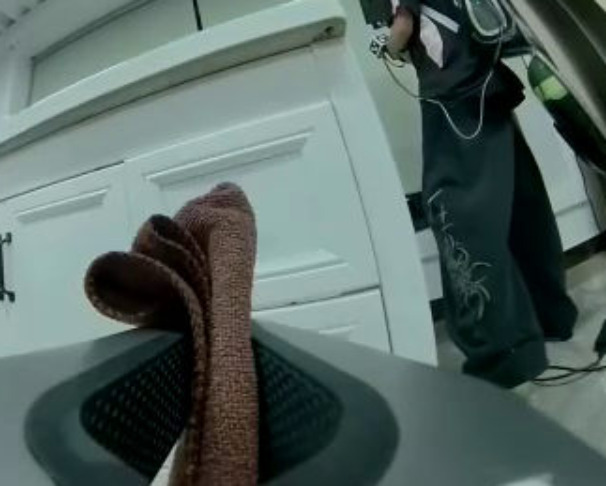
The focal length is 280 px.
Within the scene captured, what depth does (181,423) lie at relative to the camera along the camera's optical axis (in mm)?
92

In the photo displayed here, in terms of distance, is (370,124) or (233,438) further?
(370,124)

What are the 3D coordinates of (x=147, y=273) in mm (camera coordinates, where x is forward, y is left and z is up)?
(88, 52, -12)

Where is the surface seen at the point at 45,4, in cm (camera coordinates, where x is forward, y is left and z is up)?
(117.7, 207.1, 195.2)

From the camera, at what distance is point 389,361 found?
0.273 feet

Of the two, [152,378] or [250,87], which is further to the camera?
[250,87]

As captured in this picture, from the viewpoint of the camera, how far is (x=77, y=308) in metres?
0.341

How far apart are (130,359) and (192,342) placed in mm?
27

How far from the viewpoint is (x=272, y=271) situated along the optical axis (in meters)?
0.334

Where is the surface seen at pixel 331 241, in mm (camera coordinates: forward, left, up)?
(333, -32, 2)

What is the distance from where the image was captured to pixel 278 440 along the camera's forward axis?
85 millimetres

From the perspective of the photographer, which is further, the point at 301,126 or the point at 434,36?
the point at 434,36

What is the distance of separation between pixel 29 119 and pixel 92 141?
14.0cm

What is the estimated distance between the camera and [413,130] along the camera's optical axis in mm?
1482

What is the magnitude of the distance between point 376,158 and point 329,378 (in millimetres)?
300

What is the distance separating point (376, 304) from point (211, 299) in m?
0.271

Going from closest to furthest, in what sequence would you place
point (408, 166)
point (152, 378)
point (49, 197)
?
point (152, 378), point (49, 197), point (408, 166)

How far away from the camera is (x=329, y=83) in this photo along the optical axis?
33.0cm

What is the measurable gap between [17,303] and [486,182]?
109.6cm

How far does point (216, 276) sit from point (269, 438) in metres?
0.058

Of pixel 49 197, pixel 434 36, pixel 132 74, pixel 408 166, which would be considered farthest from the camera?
pixel 408 166

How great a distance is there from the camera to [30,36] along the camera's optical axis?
1.291 m

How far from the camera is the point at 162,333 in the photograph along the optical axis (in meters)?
0.088
